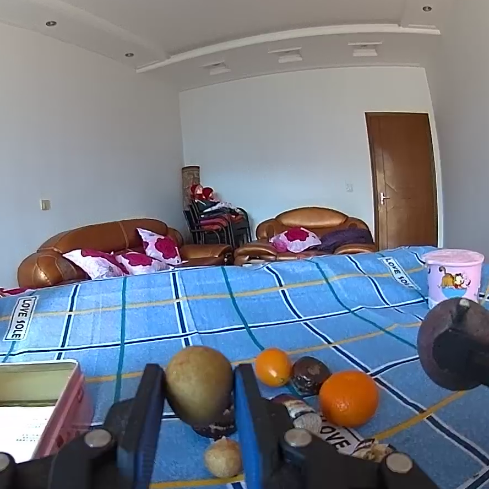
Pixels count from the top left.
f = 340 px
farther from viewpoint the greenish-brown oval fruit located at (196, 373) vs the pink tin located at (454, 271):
pink tin
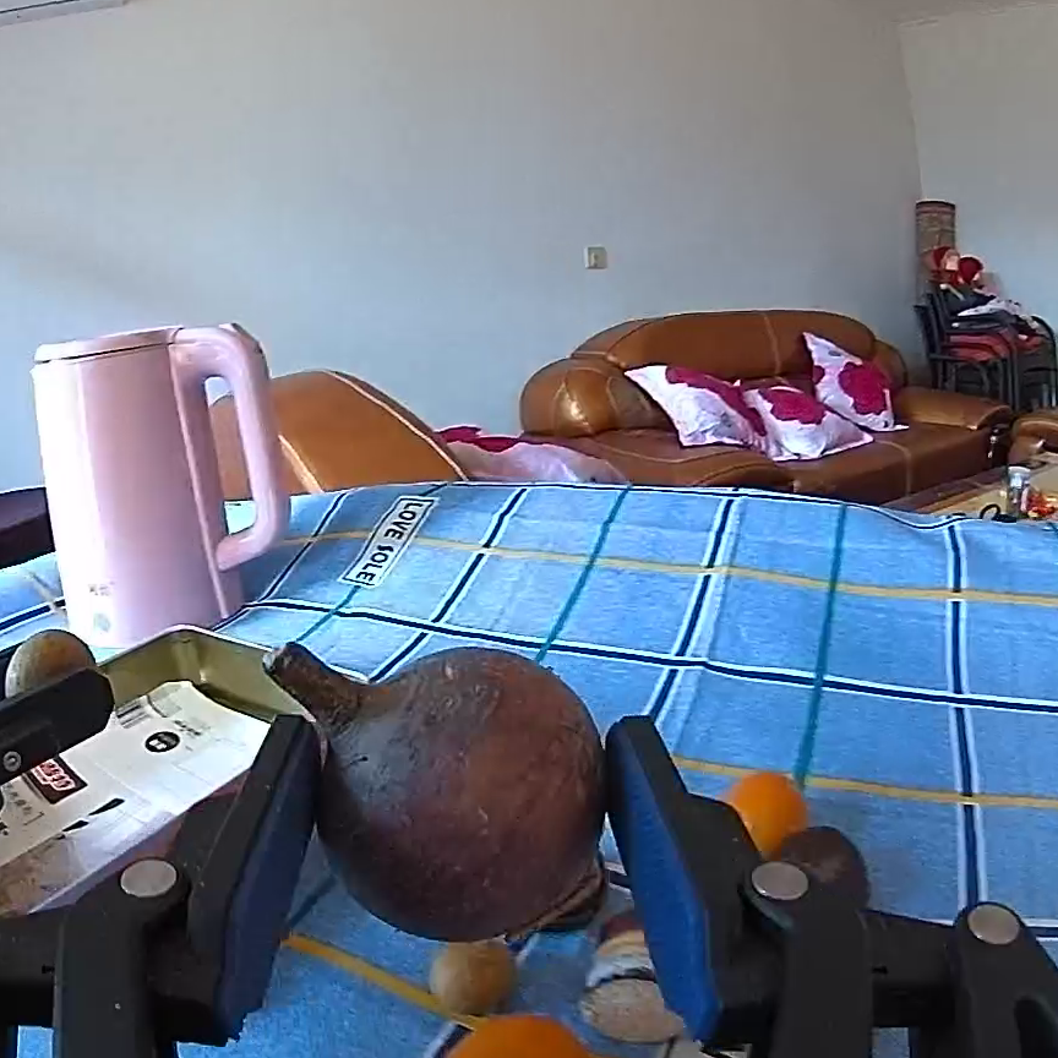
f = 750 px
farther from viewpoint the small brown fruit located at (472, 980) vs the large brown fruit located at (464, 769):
small brown fruit
